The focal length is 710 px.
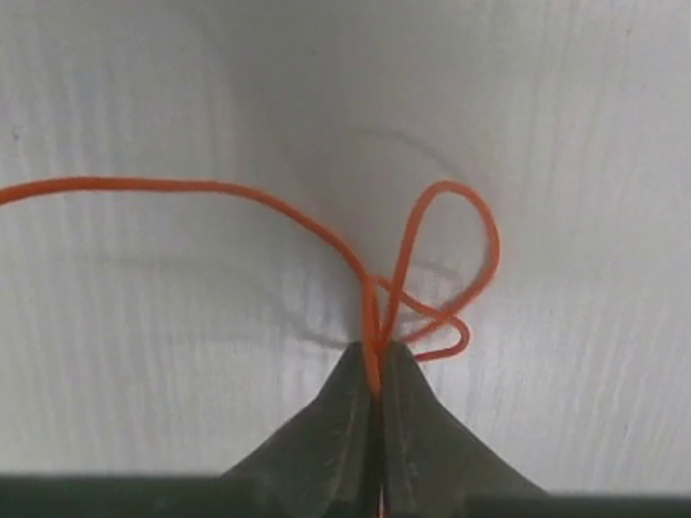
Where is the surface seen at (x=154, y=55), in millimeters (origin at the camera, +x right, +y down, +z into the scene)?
(-32, -34, 123)

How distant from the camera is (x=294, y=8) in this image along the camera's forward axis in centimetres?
11.9

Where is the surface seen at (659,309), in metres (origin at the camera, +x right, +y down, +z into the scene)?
(0.068, 0.011, 0.150)

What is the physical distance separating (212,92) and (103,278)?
0.152 ft

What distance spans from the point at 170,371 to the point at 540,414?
86mm

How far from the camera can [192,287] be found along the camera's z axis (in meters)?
0.147

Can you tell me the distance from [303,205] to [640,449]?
0.350ft

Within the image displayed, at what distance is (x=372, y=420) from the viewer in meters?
0.102

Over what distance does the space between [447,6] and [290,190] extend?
43mm

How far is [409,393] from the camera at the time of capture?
0.364 ft

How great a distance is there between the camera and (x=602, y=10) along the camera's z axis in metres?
0.118

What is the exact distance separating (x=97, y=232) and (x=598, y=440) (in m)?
0.125

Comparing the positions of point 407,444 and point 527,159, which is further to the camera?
point 527,159

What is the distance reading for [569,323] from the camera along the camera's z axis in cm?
15.2

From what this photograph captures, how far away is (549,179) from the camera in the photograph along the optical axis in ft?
0.442

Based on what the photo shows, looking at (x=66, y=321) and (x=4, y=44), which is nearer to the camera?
(x=4, y=44)

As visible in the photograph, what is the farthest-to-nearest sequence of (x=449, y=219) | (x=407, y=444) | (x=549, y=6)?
(x=449, y=219), (x=549, y=6), (x=407, y=444)

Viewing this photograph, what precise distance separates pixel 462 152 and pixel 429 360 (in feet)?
0.161

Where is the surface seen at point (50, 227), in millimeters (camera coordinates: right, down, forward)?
(-57, -6, 140)

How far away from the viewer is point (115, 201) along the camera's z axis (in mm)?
137

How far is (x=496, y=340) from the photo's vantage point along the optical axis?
0.507 feet

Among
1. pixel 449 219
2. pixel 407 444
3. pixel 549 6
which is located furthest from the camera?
pixel 449 219

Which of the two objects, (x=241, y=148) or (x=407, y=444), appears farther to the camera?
(x=241, y=148)
